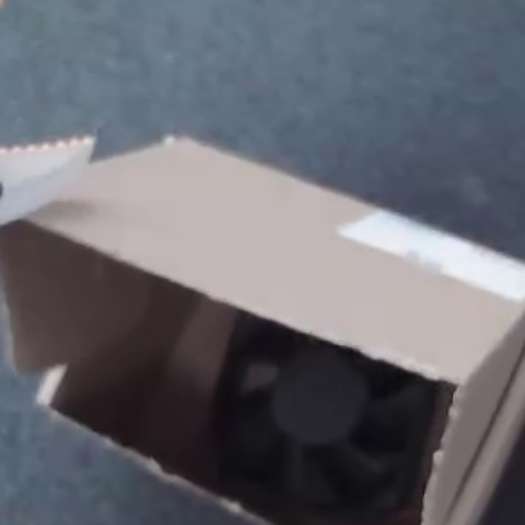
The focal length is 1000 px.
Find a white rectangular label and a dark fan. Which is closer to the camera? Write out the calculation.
White rectangular label: at (443, 252), depth ≈ 35.6 cm
Dark fan: at (322, 423), depth ≈ 42.4 cm
Comparison: 35.6 < 42.4
Answer: white rectangular label
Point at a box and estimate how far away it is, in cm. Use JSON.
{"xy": [184, 243], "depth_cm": 31.4}
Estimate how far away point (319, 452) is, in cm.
42.9
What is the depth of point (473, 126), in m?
0.476
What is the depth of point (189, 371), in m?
0.475
